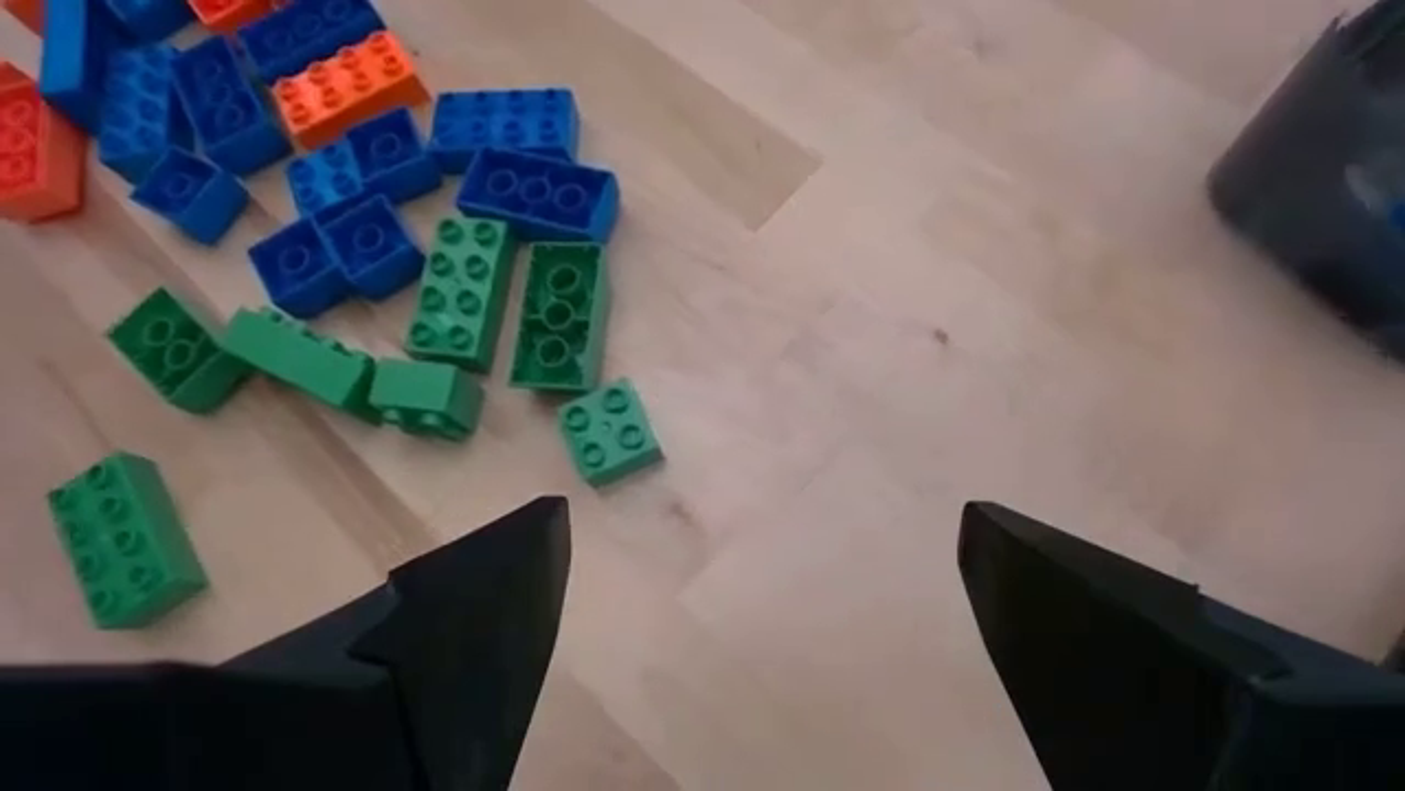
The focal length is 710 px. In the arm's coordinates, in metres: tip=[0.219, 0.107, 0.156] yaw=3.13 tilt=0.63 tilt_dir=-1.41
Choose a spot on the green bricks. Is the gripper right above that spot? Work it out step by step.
Green bricks: pixel (563, 317)
Spot straight below the gripper: (789, 563)
Error right in the picture ≈ -0.090 m
Error up in the picture ≈ 0.100 m
Picture right, in the arm's axes = (cos(yaw), sin(yaw)) = (cos(3.13), sin(3.13)) = (-1.000, 0.012)
Picture up, in the arm's axes = (-sin(yaw), cos(yaw)) = (-0.012, -1.000)
Move = error right · picture right + error up · picture up = -0.090 · (-1.000, 0.012) + 0.100 · (-0.012, -1.000) = (0.089, -0.101) m
Goal = tip + move = (0.219, 0.107) + (0.089, -0.101) = (0.308, 0.006) m
Length of the move = √(0.089² + (-0.101)²) = 0.135 m
Lined up (within 0.02 m)? 0.135 ≥ 0.02, so no
